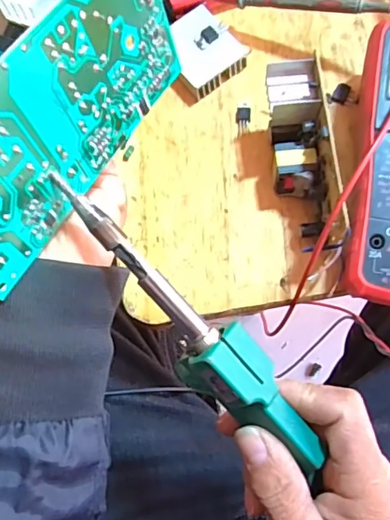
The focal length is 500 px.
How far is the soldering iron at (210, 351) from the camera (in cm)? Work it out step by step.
Opposite edges: (49, 173), (316, 486)
Physical span across the view ≈ 19.2 cm
Apparent span = √((316 - 49)² + (486 - 173)²) = 411 px
Depth = focal length · physical span / apparent span = 500 · 19.2 / 411 = 23.4 cm
